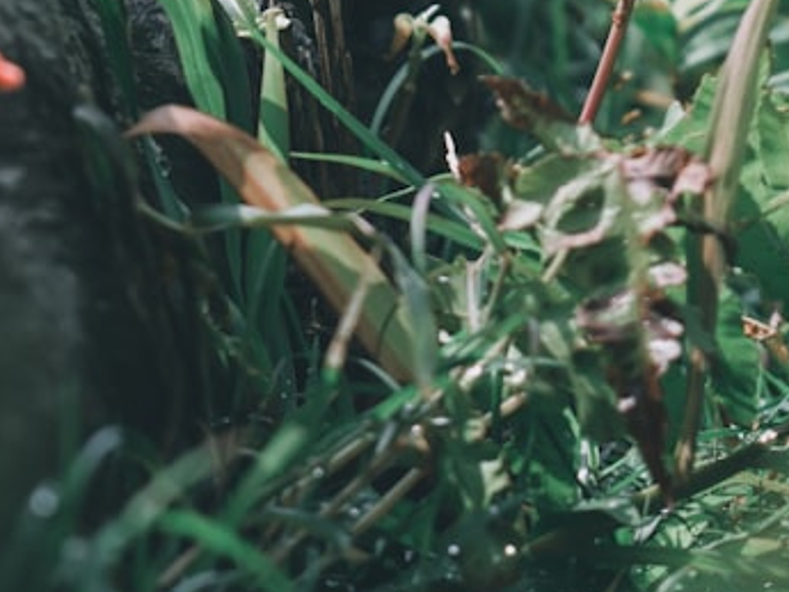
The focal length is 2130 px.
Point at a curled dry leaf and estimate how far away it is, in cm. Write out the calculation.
Position in the image: (296, 236)
Edges: (177, 104), (415, 369)
Span in the image = √((415 − 177)² + (369 − 104)²) = 356 px
True span ≈ 8.9 cm
Depth = focal length × true span ÷ span in the image = 2130 × 8.9 ÷ 356 = 53.2 cm
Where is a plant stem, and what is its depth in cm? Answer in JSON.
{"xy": [620, 12], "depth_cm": 60.0}
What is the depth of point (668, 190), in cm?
52.0
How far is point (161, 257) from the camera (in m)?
0.538
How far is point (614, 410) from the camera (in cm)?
50.7
